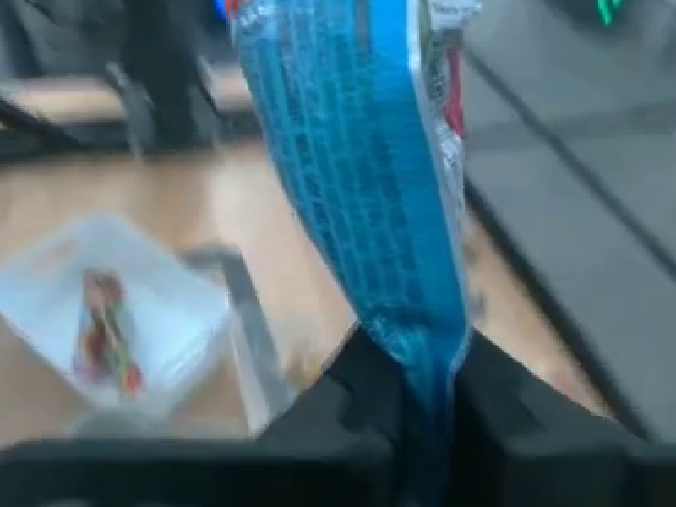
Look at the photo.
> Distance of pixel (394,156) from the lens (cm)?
roughly 7.1 centimeters
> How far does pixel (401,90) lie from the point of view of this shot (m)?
roughly 0.068 meters
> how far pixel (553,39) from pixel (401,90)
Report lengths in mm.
roughly 3499 millimeters
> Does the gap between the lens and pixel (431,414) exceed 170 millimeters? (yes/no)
no
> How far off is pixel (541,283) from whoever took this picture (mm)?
roughly 649 millimeters
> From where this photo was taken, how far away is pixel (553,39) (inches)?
roughly 122.3 inches
